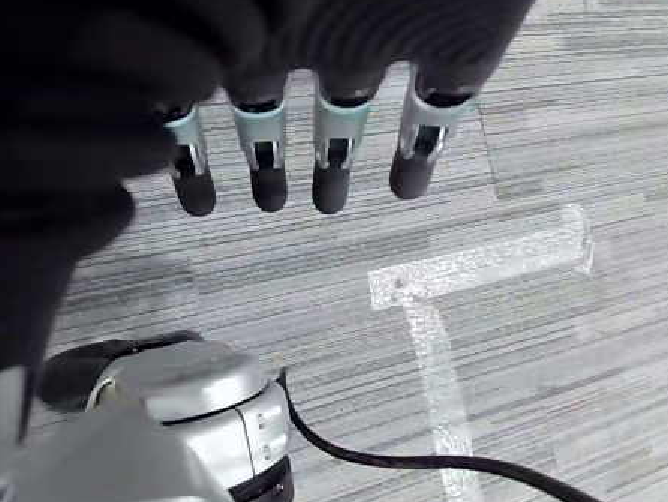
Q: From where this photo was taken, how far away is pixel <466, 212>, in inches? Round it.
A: 26 in
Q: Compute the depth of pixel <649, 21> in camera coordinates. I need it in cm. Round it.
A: 80 cm
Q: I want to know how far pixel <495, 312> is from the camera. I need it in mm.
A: 663 mm
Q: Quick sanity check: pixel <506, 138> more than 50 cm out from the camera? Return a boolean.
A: true
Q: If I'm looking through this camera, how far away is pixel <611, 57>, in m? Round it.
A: 0.77 m
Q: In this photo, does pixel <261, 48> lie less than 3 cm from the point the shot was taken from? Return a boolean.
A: false
